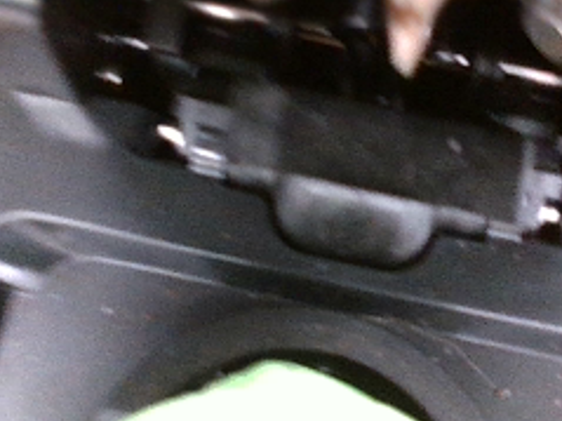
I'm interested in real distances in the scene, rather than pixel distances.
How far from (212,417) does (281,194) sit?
1.63 inches

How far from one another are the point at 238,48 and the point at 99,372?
0.052 meters

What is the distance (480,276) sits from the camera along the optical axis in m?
0.101

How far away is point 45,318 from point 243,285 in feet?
0.094

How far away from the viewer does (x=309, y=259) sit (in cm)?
10.1

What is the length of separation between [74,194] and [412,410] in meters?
0.055

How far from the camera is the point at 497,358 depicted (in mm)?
106

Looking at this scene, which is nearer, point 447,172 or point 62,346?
point 447,172

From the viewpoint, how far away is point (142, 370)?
97mm

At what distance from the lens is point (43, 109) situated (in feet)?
0.349

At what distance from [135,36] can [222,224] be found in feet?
0.112

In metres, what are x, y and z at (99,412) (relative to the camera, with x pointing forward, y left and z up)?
(0.103, 0.025, -0.028)

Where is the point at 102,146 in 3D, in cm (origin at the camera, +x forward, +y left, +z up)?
(10.5, 2.6, 0.9)

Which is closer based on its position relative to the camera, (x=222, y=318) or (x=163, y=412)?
(x=163, y=412)

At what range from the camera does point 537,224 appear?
104 millimetres

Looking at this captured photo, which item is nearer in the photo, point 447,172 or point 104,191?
point 447,172

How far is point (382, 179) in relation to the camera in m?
0.073

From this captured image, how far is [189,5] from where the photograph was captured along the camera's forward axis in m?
0.112

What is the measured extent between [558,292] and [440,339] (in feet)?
0.060

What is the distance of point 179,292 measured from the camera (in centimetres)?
10.8

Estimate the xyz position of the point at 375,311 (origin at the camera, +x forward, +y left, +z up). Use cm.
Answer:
(10.6, -1.4, -1.5)
